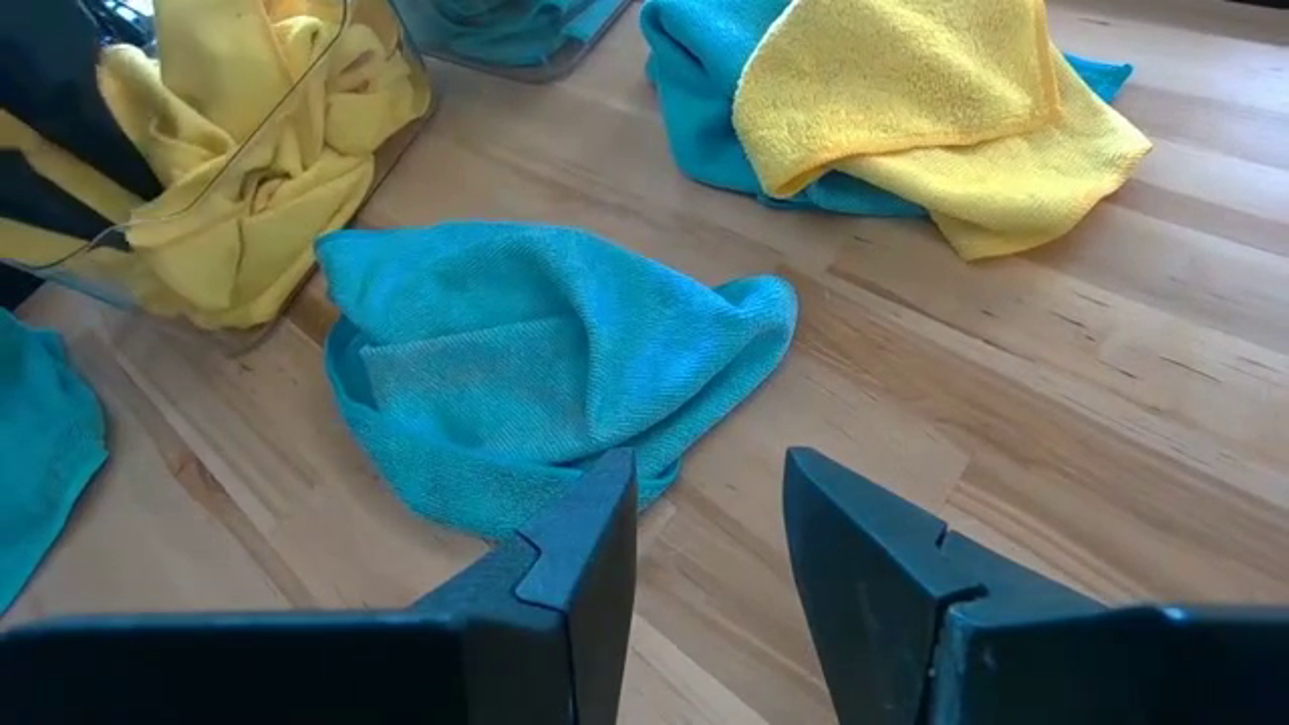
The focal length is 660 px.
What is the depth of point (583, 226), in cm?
36.8
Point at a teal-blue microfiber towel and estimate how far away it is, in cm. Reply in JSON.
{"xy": [530, 351], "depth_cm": 31.1}
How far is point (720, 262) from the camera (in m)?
0.332
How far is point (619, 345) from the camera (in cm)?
29.5
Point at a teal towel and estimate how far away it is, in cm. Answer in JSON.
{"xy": [705, 33], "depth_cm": 33.0}
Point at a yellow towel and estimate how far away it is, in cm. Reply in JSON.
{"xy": [919, 93], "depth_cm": 29.2}
